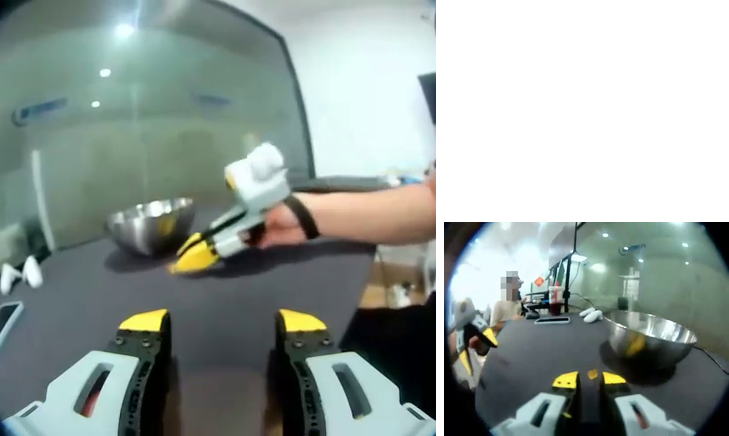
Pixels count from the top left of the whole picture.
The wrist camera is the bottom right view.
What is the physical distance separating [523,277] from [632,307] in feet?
13.22

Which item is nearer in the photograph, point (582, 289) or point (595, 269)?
point (595, 269)

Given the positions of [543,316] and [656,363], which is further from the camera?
[543,316]

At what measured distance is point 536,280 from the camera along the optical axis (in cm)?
297.0

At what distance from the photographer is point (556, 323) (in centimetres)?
39.9

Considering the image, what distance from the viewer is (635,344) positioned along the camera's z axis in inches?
3.80

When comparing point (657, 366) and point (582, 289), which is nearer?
point (657, 366)

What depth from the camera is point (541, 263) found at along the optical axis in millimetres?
2632

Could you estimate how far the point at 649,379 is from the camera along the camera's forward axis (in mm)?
125

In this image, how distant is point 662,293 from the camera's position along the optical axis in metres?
0.39

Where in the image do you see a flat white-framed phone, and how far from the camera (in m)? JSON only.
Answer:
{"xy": [552, 320], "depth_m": 0.425}

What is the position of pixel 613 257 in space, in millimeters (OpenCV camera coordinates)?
(203, -618, 606)

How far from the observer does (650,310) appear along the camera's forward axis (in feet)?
1.59

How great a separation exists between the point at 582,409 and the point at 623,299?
0.71 meters

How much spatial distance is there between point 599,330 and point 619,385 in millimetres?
279

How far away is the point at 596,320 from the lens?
490 mm

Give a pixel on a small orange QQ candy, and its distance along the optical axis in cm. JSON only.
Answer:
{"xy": [592, 375], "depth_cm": 13.7}

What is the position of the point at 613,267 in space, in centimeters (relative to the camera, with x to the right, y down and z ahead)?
(19.7, -52.8, 64.6)

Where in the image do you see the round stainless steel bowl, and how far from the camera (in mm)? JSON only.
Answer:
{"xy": [651, 338], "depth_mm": 81}

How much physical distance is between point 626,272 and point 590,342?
613 millimetres
